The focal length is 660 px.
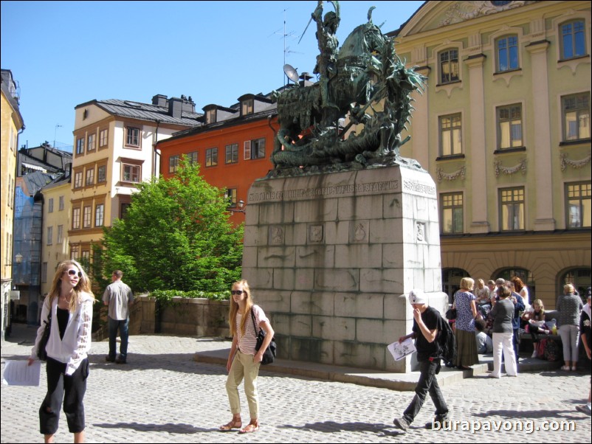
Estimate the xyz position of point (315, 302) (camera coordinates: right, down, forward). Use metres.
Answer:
(0.34, 1.40, 11.64)

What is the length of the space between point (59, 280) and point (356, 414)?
149 inches

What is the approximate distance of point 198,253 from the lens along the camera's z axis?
2453 cm

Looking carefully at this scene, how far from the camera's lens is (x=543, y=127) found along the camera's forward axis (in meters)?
25.9

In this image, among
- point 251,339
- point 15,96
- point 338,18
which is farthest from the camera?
point 15,96

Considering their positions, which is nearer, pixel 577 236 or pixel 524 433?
pixel 524 433

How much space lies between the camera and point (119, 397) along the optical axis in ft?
29.5

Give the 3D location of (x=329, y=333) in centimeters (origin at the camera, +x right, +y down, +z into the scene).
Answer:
(57, 190, 1138)

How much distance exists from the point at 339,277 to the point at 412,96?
68.1 feet

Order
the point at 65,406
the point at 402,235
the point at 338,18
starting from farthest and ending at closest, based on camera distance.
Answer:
the point at 338,18
the point at 402,235
the point at 65,406

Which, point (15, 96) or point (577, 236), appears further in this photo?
point (15, 96)

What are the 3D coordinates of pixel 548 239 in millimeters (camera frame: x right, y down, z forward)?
(9643, 662, 25344)

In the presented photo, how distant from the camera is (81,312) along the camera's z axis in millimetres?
6121

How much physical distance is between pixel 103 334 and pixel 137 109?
3043 cm

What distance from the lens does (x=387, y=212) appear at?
10914 millimetres

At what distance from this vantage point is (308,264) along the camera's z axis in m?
11.9

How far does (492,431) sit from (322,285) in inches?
198

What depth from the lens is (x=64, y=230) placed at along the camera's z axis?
176 feet

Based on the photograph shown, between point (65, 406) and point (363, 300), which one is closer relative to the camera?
point (65, 406)

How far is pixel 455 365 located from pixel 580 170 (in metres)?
16.5

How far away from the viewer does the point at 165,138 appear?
158 ft

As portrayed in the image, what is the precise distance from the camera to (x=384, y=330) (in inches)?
417

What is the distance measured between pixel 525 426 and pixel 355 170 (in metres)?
5.61
